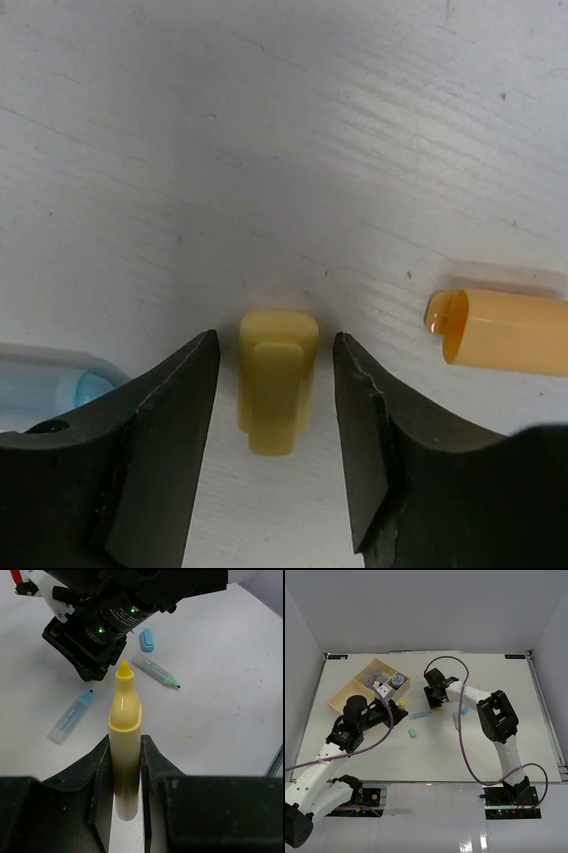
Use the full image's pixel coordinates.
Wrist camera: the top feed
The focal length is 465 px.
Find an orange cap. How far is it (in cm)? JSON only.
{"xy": [514, 333], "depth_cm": 13.2}
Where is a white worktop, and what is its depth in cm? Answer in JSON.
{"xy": [390, 142], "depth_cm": 12.7}
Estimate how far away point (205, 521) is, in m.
0.181
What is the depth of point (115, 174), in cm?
12.9
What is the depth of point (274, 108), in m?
0.123
